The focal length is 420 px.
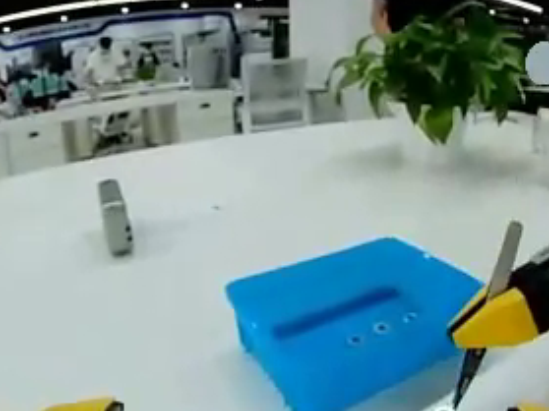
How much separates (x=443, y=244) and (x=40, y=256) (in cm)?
51.8

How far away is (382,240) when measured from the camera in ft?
1.202

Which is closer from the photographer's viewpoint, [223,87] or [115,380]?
[115,380]

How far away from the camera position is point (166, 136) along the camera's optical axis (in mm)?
3053

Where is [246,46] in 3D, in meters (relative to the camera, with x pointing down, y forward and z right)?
(-2.074, 5.149, -0.392)

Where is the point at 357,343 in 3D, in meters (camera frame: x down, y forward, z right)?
(0.107, 0.306, 0.063)

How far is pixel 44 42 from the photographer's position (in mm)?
4572

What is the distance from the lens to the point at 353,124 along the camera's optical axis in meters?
1.297

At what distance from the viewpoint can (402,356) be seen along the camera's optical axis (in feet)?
0.832

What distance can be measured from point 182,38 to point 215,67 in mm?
2082

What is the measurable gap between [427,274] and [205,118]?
259.5 cm

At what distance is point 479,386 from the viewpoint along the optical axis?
0.247 m

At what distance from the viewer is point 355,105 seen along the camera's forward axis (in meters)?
2.749

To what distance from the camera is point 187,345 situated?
32.5 cm

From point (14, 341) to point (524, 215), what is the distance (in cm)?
65.8

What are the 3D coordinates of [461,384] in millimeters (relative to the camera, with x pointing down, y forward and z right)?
(110, 217, 111)

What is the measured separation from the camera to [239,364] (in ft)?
0.983

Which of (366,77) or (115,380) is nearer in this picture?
(115,380)

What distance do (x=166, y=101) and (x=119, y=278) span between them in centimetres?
251.4

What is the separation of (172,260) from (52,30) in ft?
18.122

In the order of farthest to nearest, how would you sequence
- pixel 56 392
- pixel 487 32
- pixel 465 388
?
pixel 487 32 > pixel 56 392 > pixel 465 388

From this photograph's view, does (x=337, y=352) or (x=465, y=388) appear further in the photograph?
(x=337, y=352)

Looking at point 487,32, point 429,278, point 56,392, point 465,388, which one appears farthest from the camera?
point 487,32
